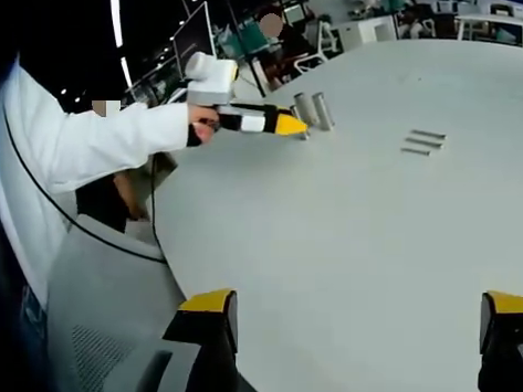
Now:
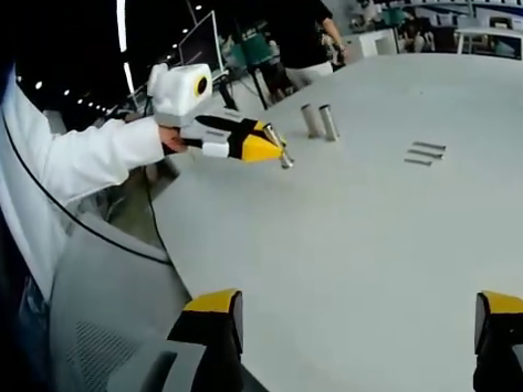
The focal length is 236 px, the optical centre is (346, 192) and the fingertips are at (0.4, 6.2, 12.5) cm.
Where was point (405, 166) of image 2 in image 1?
[403, 156]
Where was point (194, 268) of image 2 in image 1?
[188, 266]
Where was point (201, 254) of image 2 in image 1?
[195, 251]
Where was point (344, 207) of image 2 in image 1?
[339, 200]
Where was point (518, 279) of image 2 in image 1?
[520, 277]
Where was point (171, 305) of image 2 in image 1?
[166, 305]
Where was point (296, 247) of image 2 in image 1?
[291, 243]
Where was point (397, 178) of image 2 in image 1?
[394, 169]
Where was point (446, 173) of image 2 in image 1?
[444, 164]
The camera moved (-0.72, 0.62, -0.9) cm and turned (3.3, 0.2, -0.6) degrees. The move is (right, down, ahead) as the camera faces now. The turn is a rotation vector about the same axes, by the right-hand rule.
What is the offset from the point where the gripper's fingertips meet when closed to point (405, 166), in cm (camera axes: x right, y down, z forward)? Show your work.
Same point in image 1: (403, 156)
Lens distortion: small
With the camera's turn undone = (403, 156) rotated by (-3.3, -0.2, 0.6) degrees = (402, 170)
Disparity in y = 170 − 166 = 4 px, too small to triangulate
Estimated depth ≈ 30.6 cm
Right of the camera ≈ 7.9 cm
Down from the camera ≈ -3.4 cm
From the fingertips = (right, down, depth) − fingertips = (7.9, -3.4, 30.6) − (0.4, 6.2, 12.5) = (7.5, -9.6, 18.1) cm
Between the fingers? no
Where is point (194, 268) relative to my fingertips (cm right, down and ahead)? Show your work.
Same point in image 1: (188, 266)
Lens distortion: too large to triangulate
Estimated depth ≈ 25.1 cm
Right of the camera ≈ -20.2 cm
Down from the camera ≈ 10.2 cm
From the fingertips = (right, down, depth) − fingertips = (-20.2, 10.2, 25.1) − (0.4, 6.2, 12.5) = (-20.6, 4.0, 12.6) cm
Between the fingers? no
